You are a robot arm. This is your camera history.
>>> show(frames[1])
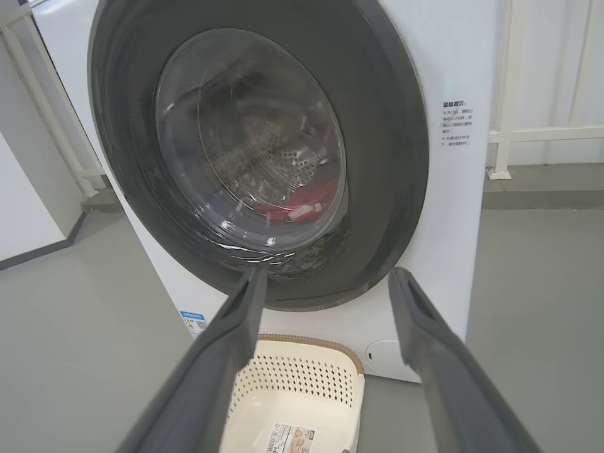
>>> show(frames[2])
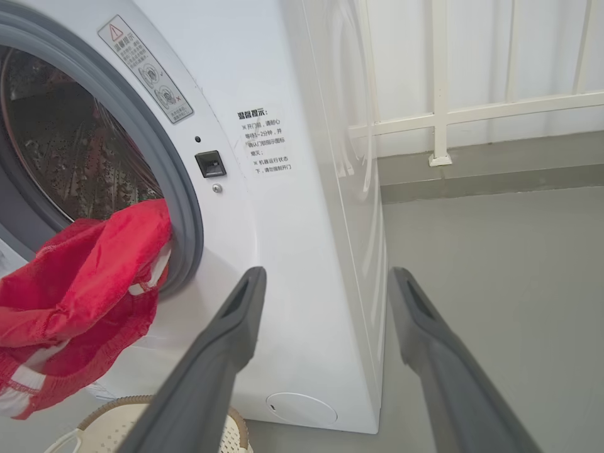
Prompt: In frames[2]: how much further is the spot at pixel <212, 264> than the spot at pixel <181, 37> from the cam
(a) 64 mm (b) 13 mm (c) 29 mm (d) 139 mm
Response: (d)

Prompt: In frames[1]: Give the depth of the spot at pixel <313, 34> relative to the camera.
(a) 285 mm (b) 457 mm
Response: (a)

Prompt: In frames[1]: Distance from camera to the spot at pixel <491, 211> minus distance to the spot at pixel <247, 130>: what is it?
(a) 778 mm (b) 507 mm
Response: (b)

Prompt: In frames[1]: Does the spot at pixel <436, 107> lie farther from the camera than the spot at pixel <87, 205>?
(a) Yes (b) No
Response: (b)

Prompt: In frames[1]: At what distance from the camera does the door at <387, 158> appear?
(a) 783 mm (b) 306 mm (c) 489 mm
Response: (b)

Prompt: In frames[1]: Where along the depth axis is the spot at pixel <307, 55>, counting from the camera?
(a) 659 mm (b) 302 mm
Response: (b)

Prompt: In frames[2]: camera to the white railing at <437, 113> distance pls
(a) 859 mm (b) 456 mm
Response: (a)

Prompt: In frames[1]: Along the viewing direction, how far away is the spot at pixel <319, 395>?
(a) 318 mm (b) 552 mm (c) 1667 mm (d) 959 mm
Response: (b)

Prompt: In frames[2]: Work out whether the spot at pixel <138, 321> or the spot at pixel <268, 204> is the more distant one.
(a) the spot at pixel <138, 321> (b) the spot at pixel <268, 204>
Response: (a)

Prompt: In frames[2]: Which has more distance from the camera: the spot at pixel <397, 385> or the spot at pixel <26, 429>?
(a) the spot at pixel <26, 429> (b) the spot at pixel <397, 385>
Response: (a)

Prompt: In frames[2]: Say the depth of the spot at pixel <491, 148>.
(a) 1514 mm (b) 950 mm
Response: (b)

